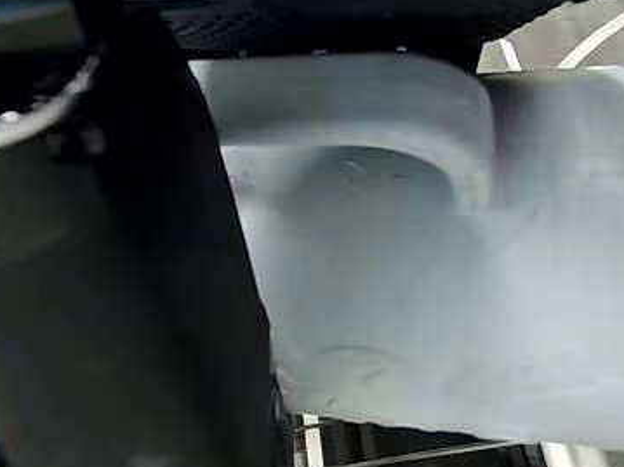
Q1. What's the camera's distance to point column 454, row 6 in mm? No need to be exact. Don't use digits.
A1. Sixty-one millimetres.

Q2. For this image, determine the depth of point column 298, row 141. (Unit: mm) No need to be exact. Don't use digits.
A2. Seventy-nine millimetres.

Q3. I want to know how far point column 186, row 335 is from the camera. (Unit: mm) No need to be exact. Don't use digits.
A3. Sixty-one millimetres.

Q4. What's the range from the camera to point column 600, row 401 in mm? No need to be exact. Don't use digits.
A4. Eighty-eight millimetres.

